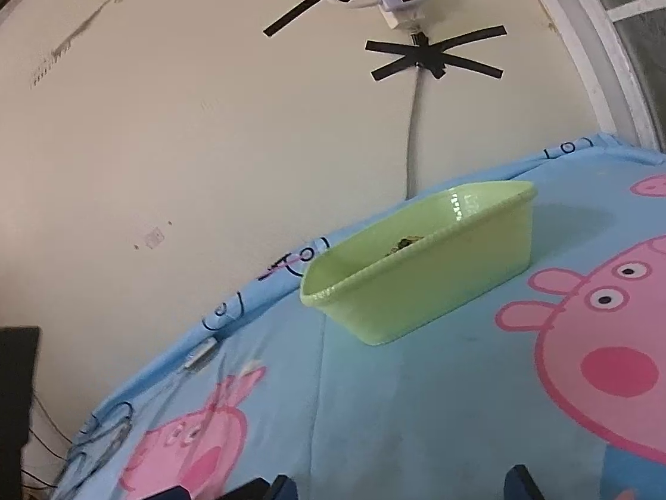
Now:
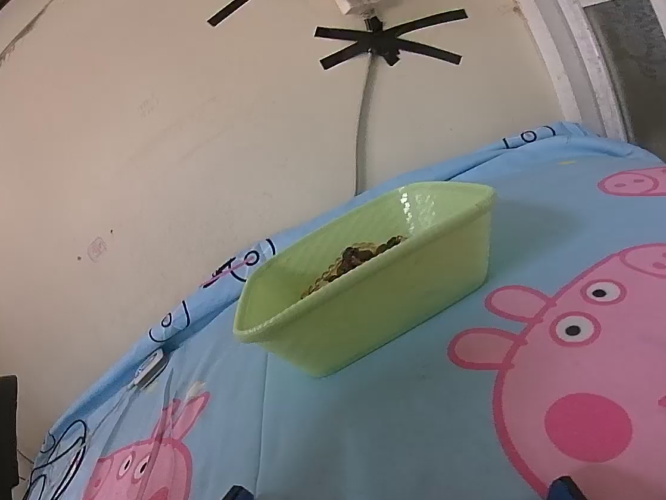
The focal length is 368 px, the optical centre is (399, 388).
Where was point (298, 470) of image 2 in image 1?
[354, 418]
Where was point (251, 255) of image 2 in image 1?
[306, 252]
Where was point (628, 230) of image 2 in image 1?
[655, 222]
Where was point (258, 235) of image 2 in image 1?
[312, 234]
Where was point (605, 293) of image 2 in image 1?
[633, 271]
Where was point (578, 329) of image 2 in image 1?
[610, 299]
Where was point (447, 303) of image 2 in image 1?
[493, 282]
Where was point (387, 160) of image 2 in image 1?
[436, 168]
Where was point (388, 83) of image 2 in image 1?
[435, 95]
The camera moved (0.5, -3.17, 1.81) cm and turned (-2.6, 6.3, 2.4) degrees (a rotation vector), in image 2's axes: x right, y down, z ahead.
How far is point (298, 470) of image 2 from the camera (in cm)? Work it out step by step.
Match in image 1: (354, 418)
Lens distortion: small
Without the rotation = (354, 418) rotated by (2.6, -6.3, -2.4) degrees = (313, 404)
Parallax in y = 404 - 470 = -66 px
Pixels from centre = 404 - 388 = 16 px
Depth = (focal length · move down - pixels from centre · move ahead) / parallax = (368 · (-3.17) - 16 · 1.81) / (-66) = (-1166.56 - 28.96) / (-66) = -1195.52 / (-66) = 18.1 cm
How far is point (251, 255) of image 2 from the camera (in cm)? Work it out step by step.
Match in image 1: (306, 252)
Lens distortion: too large to triangulate
Depth ≈ 44.7 cm
